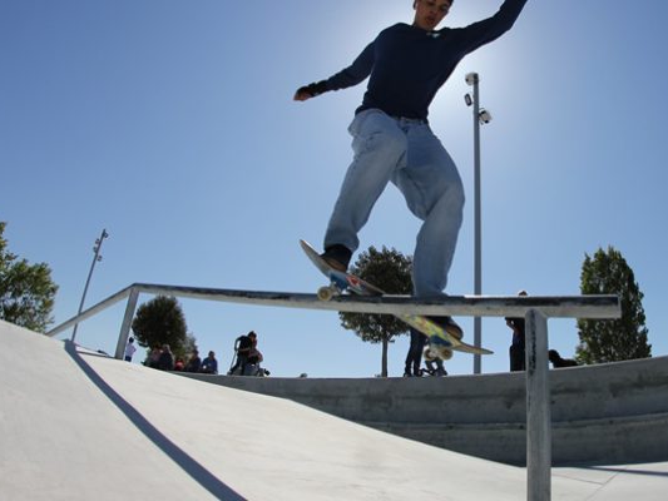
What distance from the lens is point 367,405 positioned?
25.7ft

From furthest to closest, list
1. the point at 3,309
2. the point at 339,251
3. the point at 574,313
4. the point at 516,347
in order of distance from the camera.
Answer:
the point at 3,309, the point at 516,347, the point at 339,251, the point at 574,313

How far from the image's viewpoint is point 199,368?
15.6 m

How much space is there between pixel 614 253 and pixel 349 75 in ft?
109

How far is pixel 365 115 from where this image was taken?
9.69ft

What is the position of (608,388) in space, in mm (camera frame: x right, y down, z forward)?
(3203, 1616, 5880)

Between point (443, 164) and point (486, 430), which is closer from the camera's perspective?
point (443, 164)

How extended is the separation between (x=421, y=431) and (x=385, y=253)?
73.3 feet

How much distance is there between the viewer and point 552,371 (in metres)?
6.49

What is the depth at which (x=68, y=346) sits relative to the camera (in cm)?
331

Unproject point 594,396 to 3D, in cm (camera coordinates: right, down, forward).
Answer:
(309, 173, 596)

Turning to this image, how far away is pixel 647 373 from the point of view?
566 cm

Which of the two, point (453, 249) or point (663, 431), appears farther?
point (663, 431)

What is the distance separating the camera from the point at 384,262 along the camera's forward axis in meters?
28.8

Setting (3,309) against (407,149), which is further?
(3,309)

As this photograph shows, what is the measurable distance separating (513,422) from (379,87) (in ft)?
16.4

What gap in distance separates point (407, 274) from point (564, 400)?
73.0 feet

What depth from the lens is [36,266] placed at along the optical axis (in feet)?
103

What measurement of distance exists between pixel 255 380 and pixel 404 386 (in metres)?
3.61

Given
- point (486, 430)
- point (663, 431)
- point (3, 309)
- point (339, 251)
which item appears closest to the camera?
point (339, 251)

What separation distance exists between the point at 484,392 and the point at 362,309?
506 centimetres

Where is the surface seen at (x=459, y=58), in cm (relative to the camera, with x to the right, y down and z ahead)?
(79, -122, 317)

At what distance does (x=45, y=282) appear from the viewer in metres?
31.4
